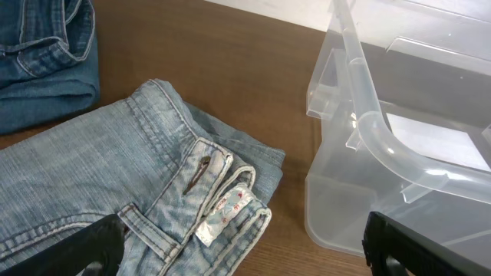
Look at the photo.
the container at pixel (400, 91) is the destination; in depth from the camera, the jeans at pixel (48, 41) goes farther
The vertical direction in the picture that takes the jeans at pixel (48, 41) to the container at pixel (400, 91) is down.
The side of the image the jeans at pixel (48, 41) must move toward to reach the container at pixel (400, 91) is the right.
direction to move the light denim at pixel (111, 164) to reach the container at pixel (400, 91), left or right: right
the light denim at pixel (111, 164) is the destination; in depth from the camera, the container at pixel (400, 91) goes closer
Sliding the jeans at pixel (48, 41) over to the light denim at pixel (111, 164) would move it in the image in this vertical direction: down.
